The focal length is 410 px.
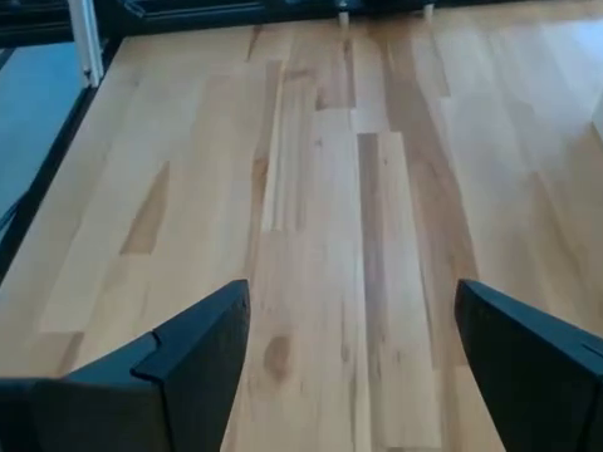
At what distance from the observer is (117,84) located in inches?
20.06

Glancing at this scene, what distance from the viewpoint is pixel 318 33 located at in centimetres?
51.8

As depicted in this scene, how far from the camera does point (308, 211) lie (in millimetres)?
362

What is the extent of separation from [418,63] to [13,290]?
18.23 inches

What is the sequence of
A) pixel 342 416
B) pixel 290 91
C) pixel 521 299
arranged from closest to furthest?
pixel 342 416 → pixel 521 299 → pixel 290 91

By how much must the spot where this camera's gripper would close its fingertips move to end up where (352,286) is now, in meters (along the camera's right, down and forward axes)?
(0.025, 0.029, 0.207)

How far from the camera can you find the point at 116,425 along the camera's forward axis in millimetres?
48

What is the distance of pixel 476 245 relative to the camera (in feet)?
1.055

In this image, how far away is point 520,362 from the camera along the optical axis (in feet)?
0.249

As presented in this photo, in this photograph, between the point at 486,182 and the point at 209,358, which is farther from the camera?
the point at 486,182

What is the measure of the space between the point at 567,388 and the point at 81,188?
1.451ft

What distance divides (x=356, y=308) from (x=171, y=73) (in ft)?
1.251

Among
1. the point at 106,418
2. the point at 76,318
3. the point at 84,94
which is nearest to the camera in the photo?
the point at 106,418

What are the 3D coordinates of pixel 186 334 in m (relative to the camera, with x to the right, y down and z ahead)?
(-0.021, 0.019, 0.074)

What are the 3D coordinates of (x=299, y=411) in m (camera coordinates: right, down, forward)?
(-0.001, 0.123, 0.270)

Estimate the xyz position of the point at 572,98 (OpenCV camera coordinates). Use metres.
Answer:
(0.275, -0.130, 0.400)

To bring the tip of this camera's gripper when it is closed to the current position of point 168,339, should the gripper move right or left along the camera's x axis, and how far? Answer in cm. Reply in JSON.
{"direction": "left", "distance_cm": 3.8}

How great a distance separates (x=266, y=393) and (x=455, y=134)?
0.291 m

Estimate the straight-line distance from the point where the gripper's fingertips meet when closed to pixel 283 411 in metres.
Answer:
0.195

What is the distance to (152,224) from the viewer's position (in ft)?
1.236

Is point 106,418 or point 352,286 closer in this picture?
point 106,418

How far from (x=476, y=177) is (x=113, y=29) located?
509 millimetres

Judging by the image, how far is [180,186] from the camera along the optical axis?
39.9 centimetres

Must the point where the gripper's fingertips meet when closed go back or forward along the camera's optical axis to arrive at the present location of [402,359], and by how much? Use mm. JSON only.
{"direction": "forward", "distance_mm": 171}

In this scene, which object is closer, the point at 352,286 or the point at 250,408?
the point at 250,408

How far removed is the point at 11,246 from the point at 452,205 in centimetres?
39.9

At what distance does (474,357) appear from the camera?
9.3 centimetres
